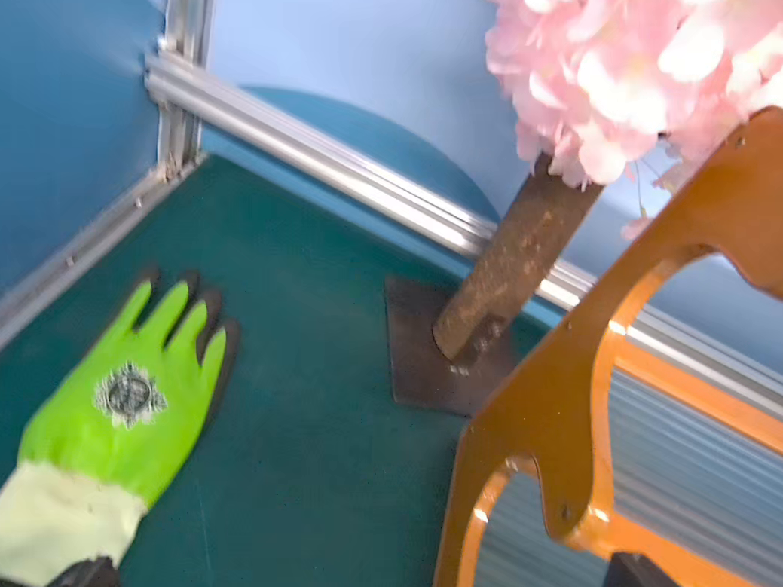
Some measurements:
how far in front of the tool tip is the green glove, along the approach
Roughly is fine.
about 7 inches
Distance from the jaw tips to the dark base plate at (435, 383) along the approach axis? Roughly is fine.
about 11 inches
How far laterally do the gripper fingers have to travel to be aligned with the dark base plate? Roughly is fine.
2 inches to the right
